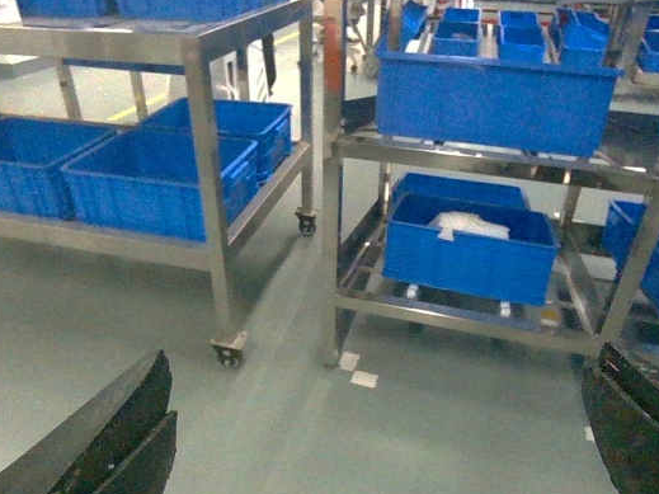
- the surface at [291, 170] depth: 1.72 metres.
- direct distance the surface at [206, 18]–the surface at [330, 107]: 0.46 metres.
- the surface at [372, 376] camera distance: 1.46 metres.
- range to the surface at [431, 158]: 1.07 metres.
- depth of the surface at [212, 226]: 1.23 metres.
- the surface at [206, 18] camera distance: 1.27 metres.
